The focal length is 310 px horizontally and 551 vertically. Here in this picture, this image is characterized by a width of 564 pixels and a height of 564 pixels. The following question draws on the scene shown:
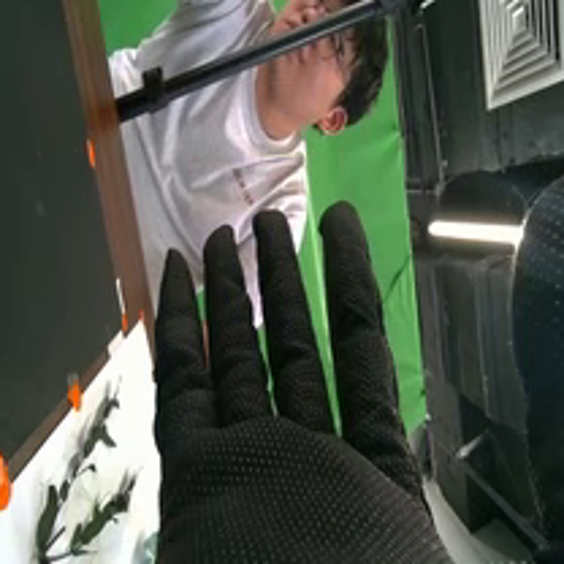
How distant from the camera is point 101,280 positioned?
0.31 metres

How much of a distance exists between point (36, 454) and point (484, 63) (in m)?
2.19

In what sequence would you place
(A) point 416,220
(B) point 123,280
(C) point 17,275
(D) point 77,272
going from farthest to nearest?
1. (A) point 416,220
2. (B) point 123,280
3. (D) point 77,272
4. (C) point 17,275

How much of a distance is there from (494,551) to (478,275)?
4.373ft

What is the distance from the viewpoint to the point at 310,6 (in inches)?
21.01

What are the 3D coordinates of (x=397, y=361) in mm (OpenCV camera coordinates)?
(528, 207, 1415)

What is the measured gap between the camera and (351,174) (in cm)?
139.2

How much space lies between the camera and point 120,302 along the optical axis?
0.35m

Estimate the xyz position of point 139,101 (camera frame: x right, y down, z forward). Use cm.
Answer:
(-21.0, -15.0, 44.6)

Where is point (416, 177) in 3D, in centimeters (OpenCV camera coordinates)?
(102.2, -44.8, 234.6)

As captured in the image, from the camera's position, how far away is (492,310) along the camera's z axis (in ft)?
6.24

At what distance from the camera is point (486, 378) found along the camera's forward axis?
2.01 meters

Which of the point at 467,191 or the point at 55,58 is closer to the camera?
the point at 55,58

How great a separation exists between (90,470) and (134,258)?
0.21 m

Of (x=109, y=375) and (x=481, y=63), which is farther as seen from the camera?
(x=481, y=63)

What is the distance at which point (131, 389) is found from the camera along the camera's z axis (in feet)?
1.11

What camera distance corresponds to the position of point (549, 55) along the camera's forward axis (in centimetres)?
150.4

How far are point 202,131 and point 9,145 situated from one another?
0.41 meters

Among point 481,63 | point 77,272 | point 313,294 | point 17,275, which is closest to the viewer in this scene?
point 17,275

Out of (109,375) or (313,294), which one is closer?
(109,375)

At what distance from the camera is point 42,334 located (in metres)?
0.21

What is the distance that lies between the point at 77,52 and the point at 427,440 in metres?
2.91

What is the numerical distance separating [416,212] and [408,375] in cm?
115.4
